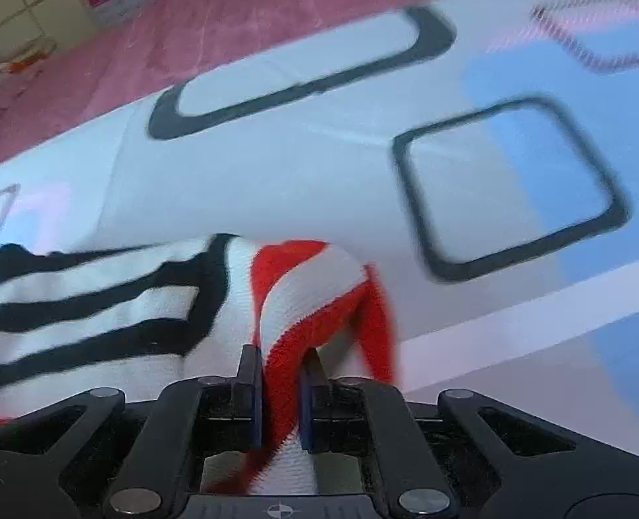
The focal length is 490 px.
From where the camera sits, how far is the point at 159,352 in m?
0.157

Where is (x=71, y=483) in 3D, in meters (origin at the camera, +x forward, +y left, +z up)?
(0.060, 0.036, -0.033)

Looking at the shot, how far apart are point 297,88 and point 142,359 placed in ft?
0.826

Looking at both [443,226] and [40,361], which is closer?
[40,361]

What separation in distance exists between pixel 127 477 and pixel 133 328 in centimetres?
11.5

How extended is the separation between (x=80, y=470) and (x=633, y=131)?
28.5cm

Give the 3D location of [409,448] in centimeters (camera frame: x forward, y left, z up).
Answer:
(7.2, -1.4, -3.0)

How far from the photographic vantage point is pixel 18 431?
0.226 ft

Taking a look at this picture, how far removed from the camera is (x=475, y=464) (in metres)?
0.071

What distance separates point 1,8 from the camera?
1854 mm

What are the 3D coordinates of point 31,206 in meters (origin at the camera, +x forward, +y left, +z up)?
(0.356, 0.238, 0.043)

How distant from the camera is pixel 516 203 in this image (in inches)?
8.72

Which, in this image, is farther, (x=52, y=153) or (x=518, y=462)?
(x=52, y=153)

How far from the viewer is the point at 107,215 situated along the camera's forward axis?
1.009 ft

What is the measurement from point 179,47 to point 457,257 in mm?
1116

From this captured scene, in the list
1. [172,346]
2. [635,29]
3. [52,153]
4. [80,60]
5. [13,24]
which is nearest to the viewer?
[172,346]

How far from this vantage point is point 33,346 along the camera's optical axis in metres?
0.178

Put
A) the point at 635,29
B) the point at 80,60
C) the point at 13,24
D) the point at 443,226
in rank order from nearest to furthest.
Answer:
the point at 443,226 < the point at 635,29 < the point at 80,60 < the point at 13,24

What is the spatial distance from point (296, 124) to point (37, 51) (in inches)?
92.72

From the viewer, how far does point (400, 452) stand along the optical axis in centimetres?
7.1

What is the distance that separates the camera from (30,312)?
0.203 m

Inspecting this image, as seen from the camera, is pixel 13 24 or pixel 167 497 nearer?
pixel 167 497

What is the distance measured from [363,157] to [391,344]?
0.123m
